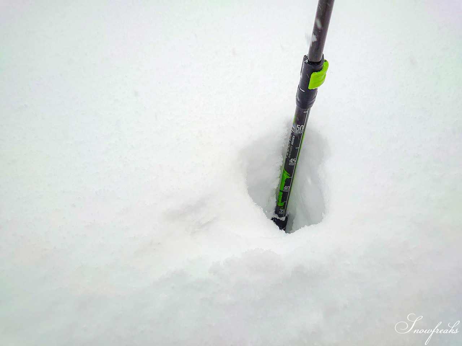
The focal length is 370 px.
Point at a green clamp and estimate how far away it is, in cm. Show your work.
Position in the image: (318, 76)
Edges: (310, 88), (328, 62)
Size in pixels = √((328 - 310)² + (88 - 62)²) = 32 px
Actual size ≈ 3.6 cm
Distance from the camera = focal length × actual size / size in pixels = 370 × 3.6 / 32 = 41.6 cm
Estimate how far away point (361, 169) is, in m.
0.484
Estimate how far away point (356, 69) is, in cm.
60.7
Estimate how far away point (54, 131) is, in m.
0.546
